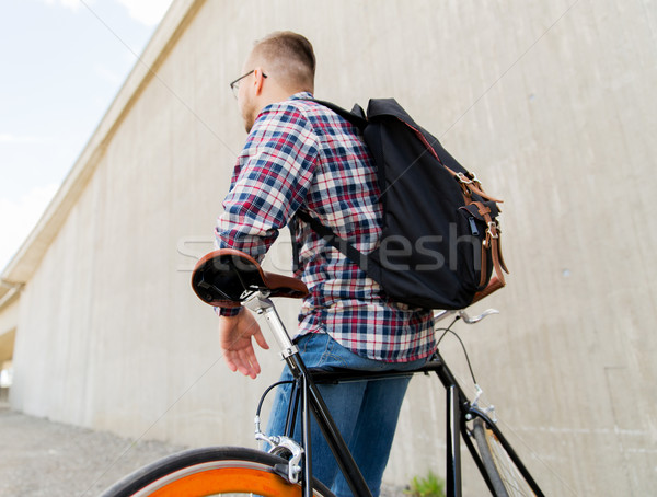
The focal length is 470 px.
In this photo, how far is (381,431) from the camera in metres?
1.04

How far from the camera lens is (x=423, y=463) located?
2.30 metres

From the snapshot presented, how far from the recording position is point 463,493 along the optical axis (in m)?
2.04

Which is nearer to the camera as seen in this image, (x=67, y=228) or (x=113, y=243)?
(x=113, y=243)

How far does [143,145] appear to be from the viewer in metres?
6.79

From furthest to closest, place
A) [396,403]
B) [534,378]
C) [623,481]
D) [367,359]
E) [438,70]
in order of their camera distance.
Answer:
[438,70]
[534,378]
[623,481]
[396,403]
[367,359]

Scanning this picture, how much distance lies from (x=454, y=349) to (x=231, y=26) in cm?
416

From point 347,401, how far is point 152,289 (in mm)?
5005

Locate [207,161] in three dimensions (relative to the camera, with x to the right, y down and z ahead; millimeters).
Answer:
(-1230, -885, 4742)

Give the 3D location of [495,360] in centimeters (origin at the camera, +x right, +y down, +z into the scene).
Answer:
(73, 49, 203)

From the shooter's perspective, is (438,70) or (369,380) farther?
(438,70)

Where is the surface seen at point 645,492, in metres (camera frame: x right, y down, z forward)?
(1.04, 0.80, 1.54)

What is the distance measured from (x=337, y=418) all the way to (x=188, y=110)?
5.25 meters

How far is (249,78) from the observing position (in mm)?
1169

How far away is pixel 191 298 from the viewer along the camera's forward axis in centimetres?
461

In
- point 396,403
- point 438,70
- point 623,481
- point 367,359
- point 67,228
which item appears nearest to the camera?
point 367,359

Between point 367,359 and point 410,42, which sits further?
point 410,42

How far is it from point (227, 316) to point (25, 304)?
16.1m

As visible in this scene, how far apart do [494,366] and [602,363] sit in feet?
1.45

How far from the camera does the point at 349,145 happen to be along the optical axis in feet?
3.12

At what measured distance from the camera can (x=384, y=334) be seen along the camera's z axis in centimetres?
88

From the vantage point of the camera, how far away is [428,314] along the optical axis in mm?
1004

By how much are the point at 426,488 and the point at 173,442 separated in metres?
3.15
